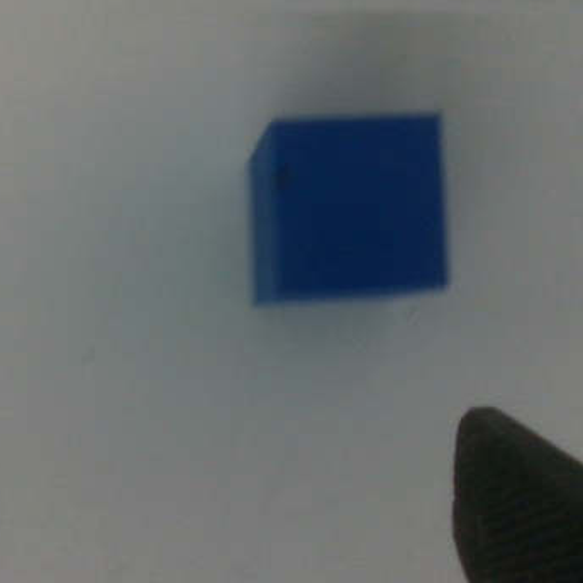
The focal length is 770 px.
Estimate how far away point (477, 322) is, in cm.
27.5
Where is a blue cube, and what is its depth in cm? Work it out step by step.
Pixel: (349, 209)
Edges: (344, 118), (351, 297)
Span in the image = √((351 - 344)² + (297 - 118)²) = 179 px
Physical span ≈ 5.2 cm
Distance from the camera = focal length · physical span / span in the image = 770 · 5.2 / 179 = 22.4 cm
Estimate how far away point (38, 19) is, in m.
0.275
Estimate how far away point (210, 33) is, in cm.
27.8
